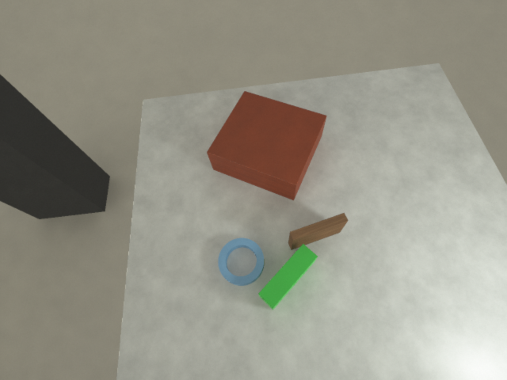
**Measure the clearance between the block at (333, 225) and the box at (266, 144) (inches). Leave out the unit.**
4.1

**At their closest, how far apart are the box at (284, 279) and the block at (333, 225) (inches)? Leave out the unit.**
0.3

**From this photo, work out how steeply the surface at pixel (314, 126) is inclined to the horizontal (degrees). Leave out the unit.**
0

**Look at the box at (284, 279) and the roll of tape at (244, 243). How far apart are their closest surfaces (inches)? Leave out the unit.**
1.2

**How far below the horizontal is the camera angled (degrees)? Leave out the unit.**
64

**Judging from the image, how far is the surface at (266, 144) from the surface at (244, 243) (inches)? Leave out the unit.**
10.3

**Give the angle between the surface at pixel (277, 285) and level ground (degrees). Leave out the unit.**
0

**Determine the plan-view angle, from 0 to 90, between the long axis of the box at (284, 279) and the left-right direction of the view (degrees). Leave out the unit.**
46

